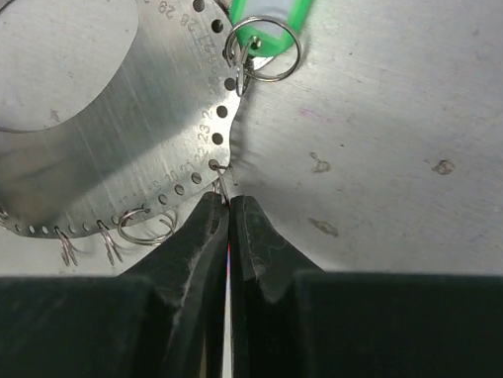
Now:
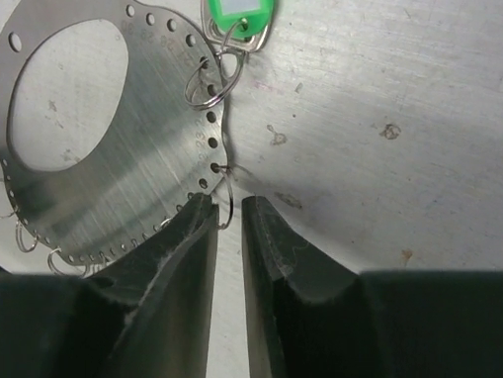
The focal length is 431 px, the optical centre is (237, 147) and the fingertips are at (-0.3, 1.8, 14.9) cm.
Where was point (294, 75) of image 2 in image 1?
[348, 106]
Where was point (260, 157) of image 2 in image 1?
[298, 184]
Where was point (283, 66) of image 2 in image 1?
[337, 96]
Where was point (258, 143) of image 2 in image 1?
[298, 170]
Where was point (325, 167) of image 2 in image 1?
[369, 197]
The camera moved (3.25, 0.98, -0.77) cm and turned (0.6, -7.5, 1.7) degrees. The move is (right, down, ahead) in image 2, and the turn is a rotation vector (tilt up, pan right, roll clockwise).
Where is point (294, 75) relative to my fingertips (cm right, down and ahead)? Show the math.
Same point in image 1: (348, 106)
Lens distortion: small
Without the rotation = (348, 106) rotated by (-0.6, 7.5, -1.7) degrees = (409, 105)
Shift in x = 409 - 294 = 115 px
Pixels from centre = 409 - 237 = 172 px
Depth = (focal length * move right - pixels from centre * move ahead) / shift = (431 * 3.25 - 172 * (-0.77)) / 115 = (1400.75 - (-132.44)) / 115 = 1533.19 / 115 = 13.3 cm
Right of the camera = (x - centre x) * depth / focal length = (294 - 237) * 13.3 / 431 = 1.8 cm
Down from the camera = (y - centre y) * depth / focal length = (75 - 147) * 13.3 / 431 = -2.2 cm
Offset = (right, down, depth) - fingertips = (1.8, -2.2, 13.3) - (-0.3, 1.8, 14.9) = (2.1, -4.0, -1.6) cm
Between the fingers? no
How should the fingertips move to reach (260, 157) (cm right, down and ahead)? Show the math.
Same point in image 1: (298, 184)
Lens distortion: small
Without the rotation = (298, 184) rotated by (-0.6, 7.5, -1.7) degrees = (358, 187)
Shift in x = 358 - 260 = 98 px
Pixels from centre = 358 - 237 = 121 px
Depth = (focal length * move right - pixels from centre * move ahead) / shift = (431 * 3.25 - 121 * (-0.77)) / 98 = (1400.75 - (-93.17)) / 98 = 1493.92 / 98 = 15.2 cm
Right of the camera = (x - centre x) * depth / focal length = (260 - 237) * 15.2 / 431 = 0.8 cm
Down from the camera = (y - centre y) * depth / focal length = (157 - 147) * 15.2 / 431 = 0.4 cm
Offset = (right, down, depth) - fingertips = (0.8, 0.4, 15.2) - (-0.3, 1.8, 14.9) = (1.1, -1.4, 0.3) cm
Between the fingers? maybe
